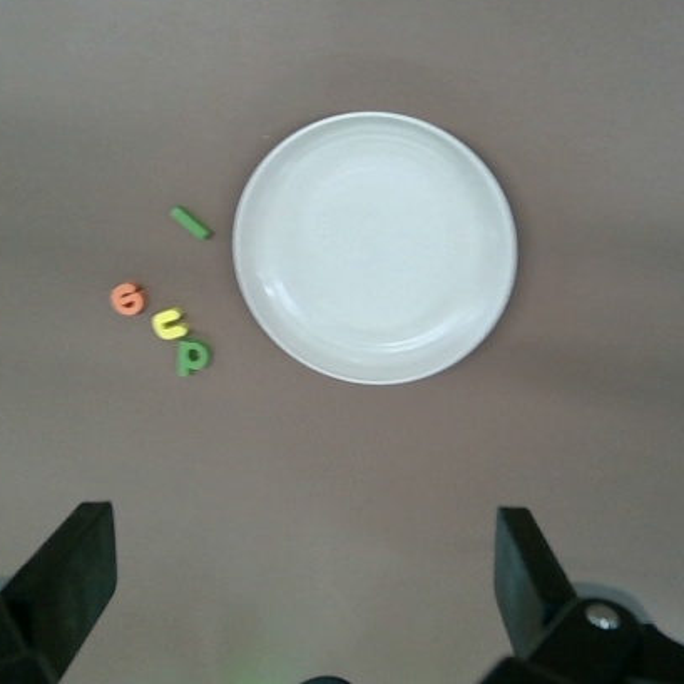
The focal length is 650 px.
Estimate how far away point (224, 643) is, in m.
0.628
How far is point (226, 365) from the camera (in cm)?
53.2
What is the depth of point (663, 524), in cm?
51.2
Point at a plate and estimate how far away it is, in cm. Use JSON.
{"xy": [377, 233], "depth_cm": 47.0}
